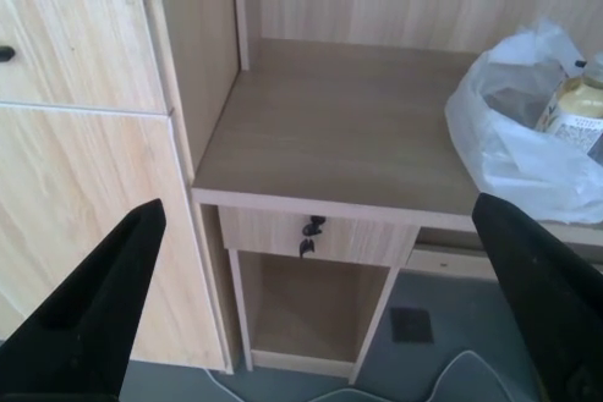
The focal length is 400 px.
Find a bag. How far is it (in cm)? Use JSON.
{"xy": [558, 181], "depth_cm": 42.5}
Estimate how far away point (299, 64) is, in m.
0.708
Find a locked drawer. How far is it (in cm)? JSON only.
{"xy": [366, 242], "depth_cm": 56.8}
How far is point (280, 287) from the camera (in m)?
1.027
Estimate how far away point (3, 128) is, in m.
0.469
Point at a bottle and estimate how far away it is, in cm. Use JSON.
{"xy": [582, 105], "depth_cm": 43.3}
